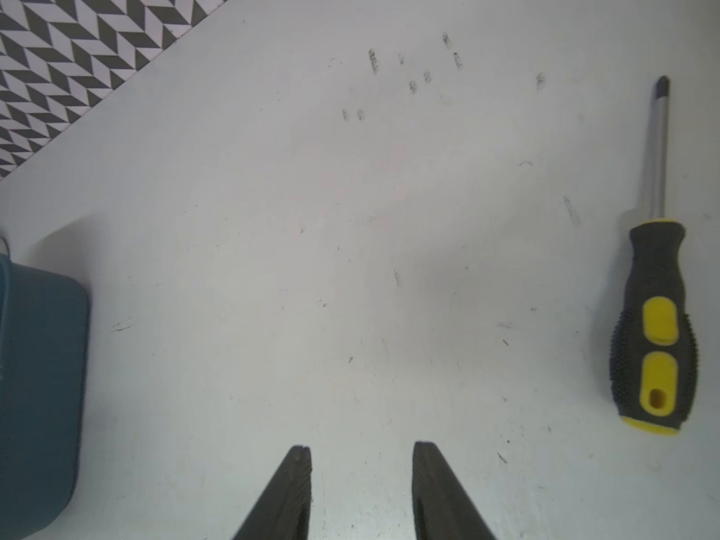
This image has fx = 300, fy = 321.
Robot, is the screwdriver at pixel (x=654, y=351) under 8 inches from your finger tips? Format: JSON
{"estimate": true}

